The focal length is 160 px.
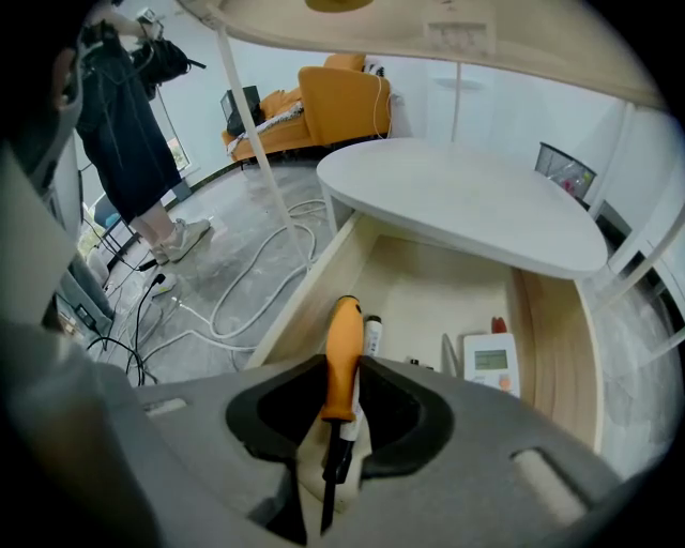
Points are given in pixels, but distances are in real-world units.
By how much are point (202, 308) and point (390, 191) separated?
1.529ft

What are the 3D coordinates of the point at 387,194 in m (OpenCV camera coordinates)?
(0.033, -0.059, 0.112)

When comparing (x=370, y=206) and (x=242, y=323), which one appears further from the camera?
(x=242, y=323)

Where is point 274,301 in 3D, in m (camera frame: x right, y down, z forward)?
(-0.141, 0.057, 0.308)

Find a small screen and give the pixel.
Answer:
[492, 364]

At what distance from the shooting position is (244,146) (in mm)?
1112

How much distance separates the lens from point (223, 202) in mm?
883

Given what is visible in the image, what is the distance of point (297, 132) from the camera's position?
691mm

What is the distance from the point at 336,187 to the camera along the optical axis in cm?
13.0

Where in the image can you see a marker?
(371, 334)

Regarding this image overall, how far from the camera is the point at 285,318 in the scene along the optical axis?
3.62 inches

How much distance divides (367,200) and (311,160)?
1.375 metres

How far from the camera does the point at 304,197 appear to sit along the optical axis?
24.43 inches

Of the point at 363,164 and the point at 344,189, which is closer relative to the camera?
the point at 344,189

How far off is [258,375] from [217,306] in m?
0.358

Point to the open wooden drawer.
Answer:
(545, 343)

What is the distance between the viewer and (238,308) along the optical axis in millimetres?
307

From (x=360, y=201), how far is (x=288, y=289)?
261mm

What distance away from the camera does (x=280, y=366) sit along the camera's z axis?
7.9 centimetres

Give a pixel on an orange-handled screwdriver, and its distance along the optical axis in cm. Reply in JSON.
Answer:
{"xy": [344, 353], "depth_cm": 10.2}

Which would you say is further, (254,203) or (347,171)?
(254,203)
